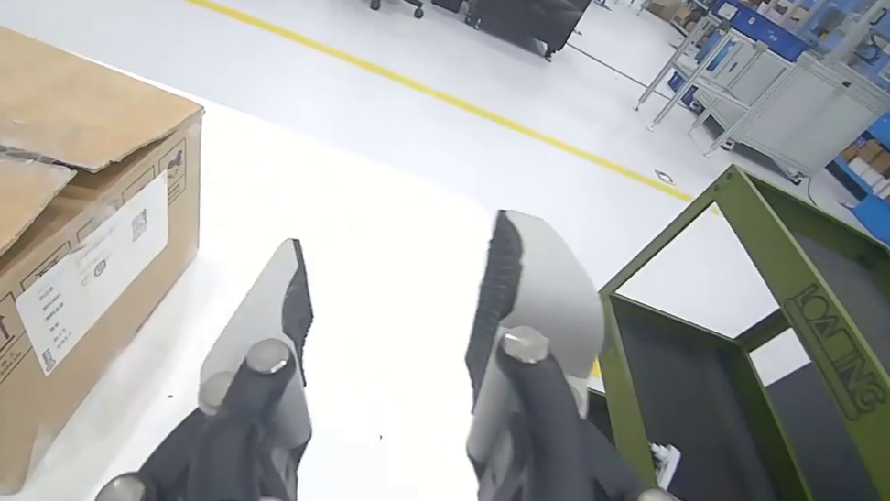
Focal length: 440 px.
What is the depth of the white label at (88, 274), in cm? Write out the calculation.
Physical size ≈ 13.0 cm
Endpoints: (30, 339), (166, 189)
Size in the image = √((166 − 30)² + (339 − 189)²) = 202 px
Distance = focal length × physical size / size in the image = 440 × 13.0 / 202 = 28.3 cm
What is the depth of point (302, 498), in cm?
32.5
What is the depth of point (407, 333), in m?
0.460
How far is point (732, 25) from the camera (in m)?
2.766
